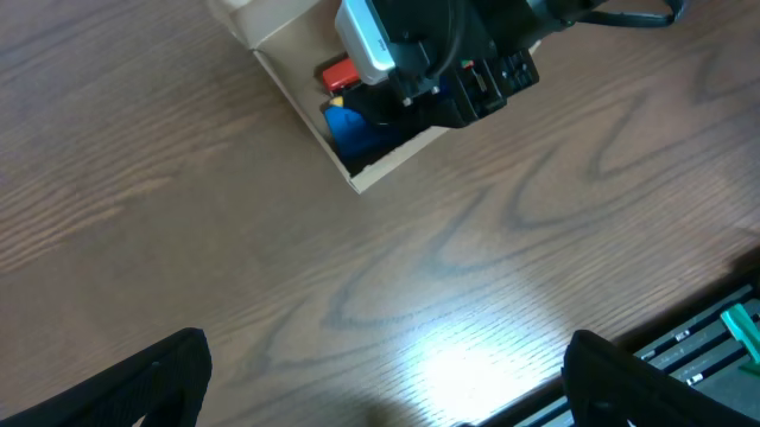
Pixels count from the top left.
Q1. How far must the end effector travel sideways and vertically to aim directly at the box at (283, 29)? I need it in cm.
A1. left: 10.8cm / up: 7.0cm

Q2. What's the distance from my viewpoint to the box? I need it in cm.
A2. 41.5cm

